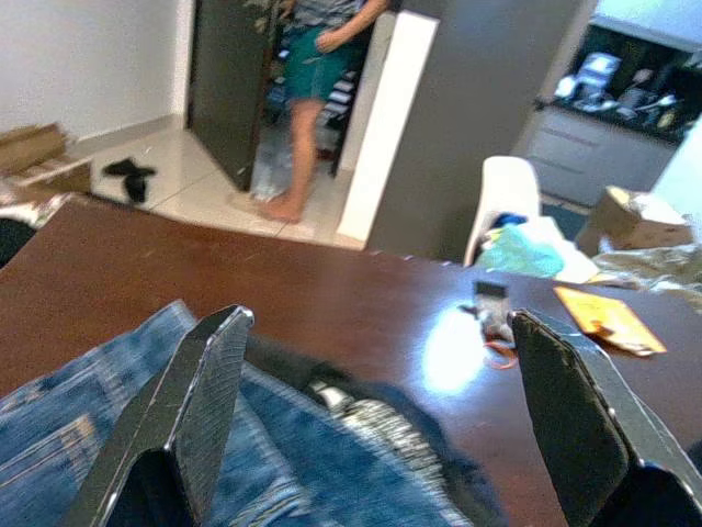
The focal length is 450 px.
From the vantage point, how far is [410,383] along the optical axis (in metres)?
0.456

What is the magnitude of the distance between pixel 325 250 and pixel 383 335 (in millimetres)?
176

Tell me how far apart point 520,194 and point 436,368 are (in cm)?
101.2

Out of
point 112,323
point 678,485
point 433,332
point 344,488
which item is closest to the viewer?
point 678,485

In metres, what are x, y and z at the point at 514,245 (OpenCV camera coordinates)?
(0.426, -0.051, 1.203)

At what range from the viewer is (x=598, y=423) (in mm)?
74

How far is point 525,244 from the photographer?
1.204 metres

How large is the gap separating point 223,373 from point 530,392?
6.7 centimetres

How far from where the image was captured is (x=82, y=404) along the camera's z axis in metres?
0.211

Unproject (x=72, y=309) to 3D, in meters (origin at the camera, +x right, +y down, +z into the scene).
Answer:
(-0.257, 0.041, 0.412)

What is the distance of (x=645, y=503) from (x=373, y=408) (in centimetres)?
16.9

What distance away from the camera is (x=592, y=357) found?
3.36 inches

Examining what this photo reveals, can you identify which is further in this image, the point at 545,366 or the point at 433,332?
the point at 433,332

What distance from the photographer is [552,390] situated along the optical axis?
0.298 feet

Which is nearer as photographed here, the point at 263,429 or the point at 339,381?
the point at 263,429

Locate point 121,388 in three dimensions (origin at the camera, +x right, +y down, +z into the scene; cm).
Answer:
(-10.9, 5.8, 21.1)

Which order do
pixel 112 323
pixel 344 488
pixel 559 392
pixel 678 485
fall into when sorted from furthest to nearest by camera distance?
1. pixel 112 323
2. pixel 344 488
3. pixel 559 392
4. pixel 678 485

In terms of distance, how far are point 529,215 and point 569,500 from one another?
1.415m

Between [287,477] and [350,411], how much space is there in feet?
0.178

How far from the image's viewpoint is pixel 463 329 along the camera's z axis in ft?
1.857

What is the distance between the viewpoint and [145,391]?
2.98 inches

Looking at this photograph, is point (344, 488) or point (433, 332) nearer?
point (344, 488)

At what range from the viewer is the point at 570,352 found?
0.087 m
